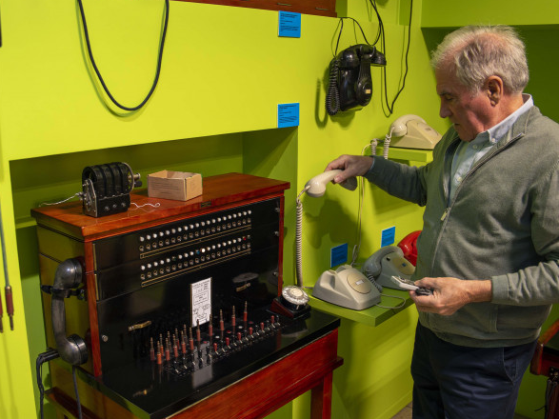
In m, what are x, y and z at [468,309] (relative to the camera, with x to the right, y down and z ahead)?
(0.56, 0.30, 1.76)

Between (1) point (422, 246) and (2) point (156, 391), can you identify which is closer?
(2) point (156, 391)

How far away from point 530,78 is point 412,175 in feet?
4.17

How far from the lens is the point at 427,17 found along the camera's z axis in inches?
112

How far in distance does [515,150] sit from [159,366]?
1.17m

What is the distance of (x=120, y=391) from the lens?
1547 mm

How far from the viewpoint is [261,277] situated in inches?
81.3

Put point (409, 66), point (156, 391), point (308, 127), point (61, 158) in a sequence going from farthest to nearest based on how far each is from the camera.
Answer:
point (409, 66)
point (308, 127)
point (61, 158)
point (156, 391)

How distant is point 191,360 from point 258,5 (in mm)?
1233

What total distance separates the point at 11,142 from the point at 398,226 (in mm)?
2047

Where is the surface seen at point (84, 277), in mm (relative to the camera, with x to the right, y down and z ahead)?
(-516, 180, 1541)

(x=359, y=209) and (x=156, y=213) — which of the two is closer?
(x=156, y=213)

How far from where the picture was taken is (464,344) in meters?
1.80

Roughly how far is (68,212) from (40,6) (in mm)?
537

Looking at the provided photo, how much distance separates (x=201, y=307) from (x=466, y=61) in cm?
107

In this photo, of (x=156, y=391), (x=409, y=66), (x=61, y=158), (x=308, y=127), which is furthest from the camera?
(x=409, y=66)

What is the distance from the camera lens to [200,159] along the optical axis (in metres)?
2.30

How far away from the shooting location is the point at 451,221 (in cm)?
179

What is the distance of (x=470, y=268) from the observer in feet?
5.73

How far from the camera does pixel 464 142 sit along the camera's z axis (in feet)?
6.22

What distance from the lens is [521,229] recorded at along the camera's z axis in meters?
1.69

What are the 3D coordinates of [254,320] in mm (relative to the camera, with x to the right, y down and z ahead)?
(-85, 376, 1999)
